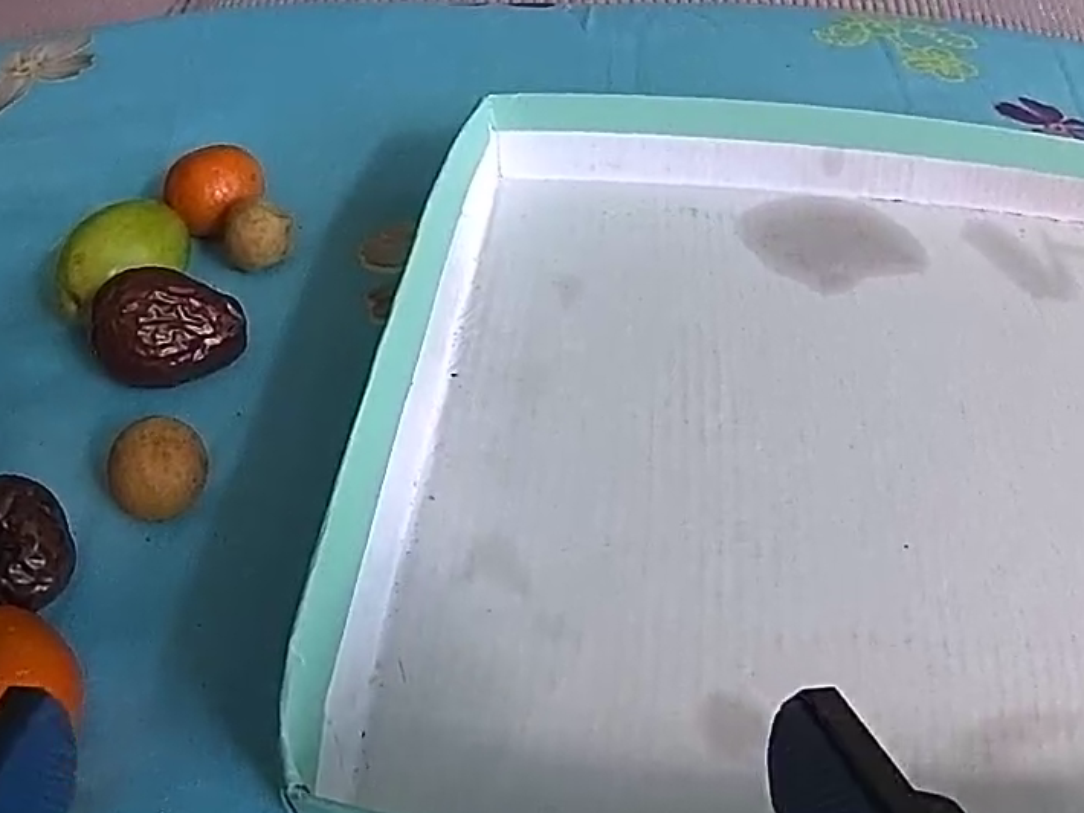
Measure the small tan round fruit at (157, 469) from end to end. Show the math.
True size ≈ 2.5 cm
Opposite edges: (157, 417), (157, 520)
Size in the image = 520 - 417 = 103 px
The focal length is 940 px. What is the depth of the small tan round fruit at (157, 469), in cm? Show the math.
Depth = focal length · true size / size in the image = 940 · 2.5 / 103 = 22.8 cm
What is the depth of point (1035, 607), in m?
0.17
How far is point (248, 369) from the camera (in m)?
0.27
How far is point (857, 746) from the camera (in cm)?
9.0
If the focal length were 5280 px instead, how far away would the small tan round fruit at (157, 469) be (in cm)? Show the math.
Depth = focal length · true size / size in the image = 5280 · 2.5 / 103 = 128.2 cm
